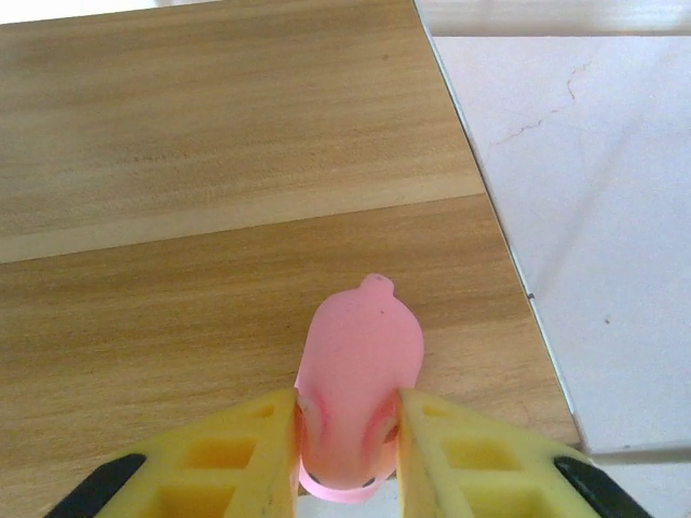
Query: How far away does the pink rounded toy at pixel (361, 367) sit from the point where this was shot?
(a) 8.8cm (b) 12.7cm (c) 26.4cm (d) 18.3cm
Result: (a) 8.8cm
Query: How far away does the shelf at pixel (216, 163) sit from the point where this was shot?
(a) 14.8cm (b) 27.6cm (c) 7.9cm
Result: (a) 14.8cm
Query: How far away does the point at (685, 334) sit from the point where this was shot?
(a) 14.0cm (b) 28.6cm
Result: (b) 28.6cm
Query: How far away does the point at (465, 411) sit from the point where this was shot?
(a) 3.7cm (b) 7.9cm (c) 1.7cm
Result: (b) 7.9cm
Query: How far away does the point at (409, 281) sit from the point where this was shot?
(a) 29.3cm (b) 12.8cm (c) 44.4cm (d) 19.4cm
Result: (b) 12.8cm
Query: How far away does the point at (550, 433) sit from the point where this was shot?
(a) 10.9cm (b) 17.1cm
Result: (a) 10.9cm
